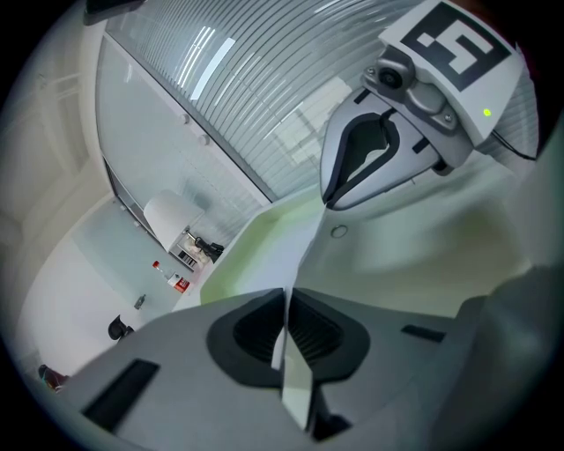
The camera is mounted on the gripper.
### Guess how far point column 188, row 143 is from the lens. [centimeters] Format: JSON
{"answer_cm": 33.0}

### Guess how far point column 364, row 185 is from the lens. [centimeters] Format: JSON
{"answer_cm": 9.5}

### Guess how far point column 307, row 340 is from the lens. [centimeters] Format: JSON
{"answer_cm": 7.4}

